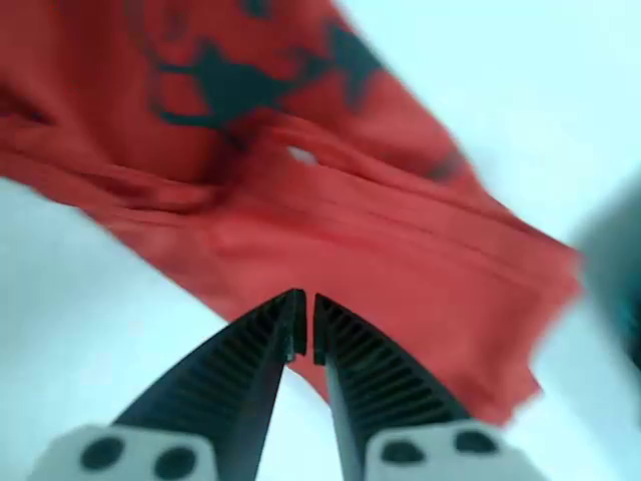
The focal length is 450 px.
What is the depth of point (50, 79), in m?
0.146
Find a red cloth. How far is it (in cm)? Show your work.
Location: (154, 115)
Edges: (202, 300), (363, 47)
Span in pixels = sqrt((363 - 202)^2 + (300 - 47)^2) = 300 px
Physical span ≈ 10.8 cm
Depth = focal length * physical span / span in pixels = 450 * 10.8 / 300 = 16.2 cm
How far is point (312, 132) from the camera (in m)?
0.160
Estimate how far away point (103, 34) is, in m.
0.147
